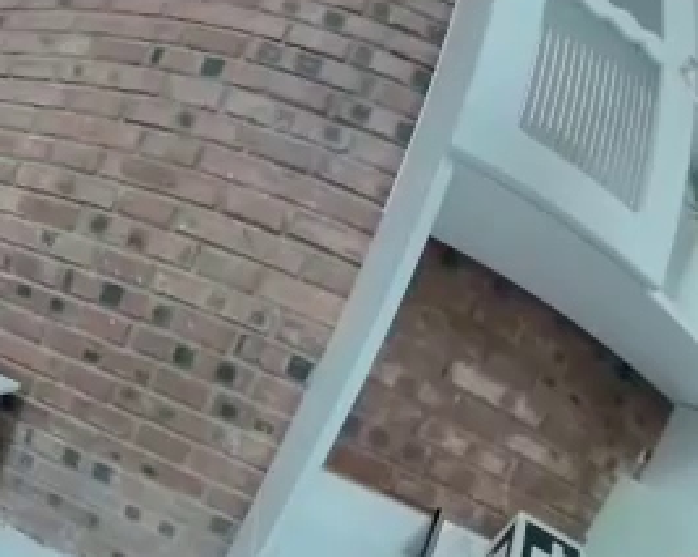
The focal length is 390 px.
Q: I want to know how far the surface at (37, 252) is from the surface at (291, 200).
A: about 50.9 cm
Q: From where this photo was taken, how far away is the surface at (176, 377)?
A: about 67.3 cm
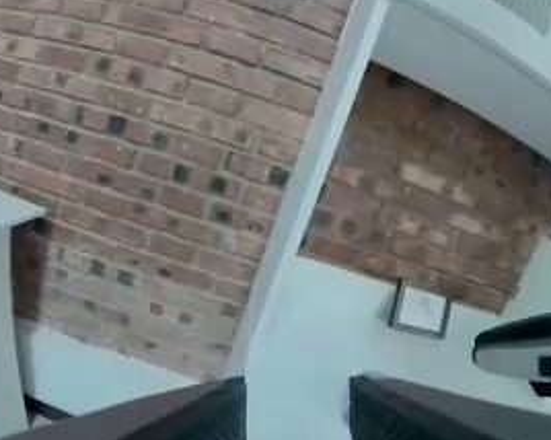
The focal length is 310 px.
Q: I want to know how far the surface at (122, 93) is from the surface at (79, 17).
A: about 22.3 cm
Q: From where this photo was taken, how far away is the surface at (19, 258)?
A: about 73.3 cm
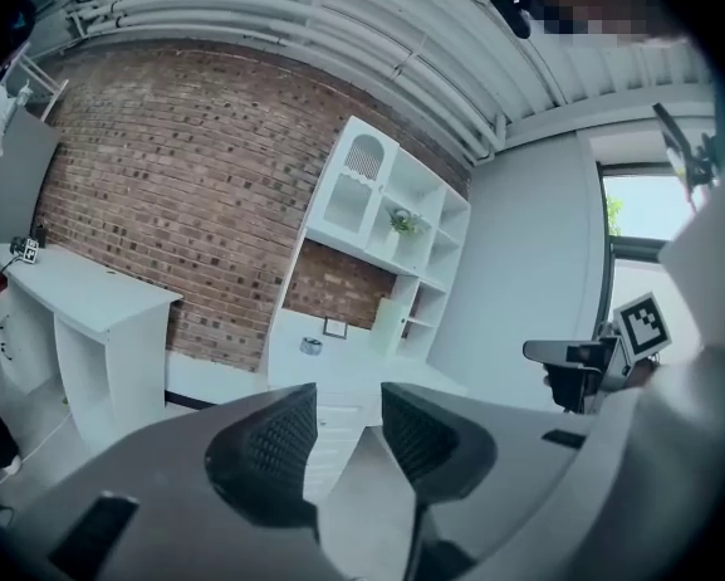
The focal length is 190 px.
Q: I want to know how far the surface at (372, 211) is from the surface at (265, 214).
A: about 62.0 cm
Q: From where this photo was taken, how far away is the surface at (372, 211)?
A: about 90.9 cm
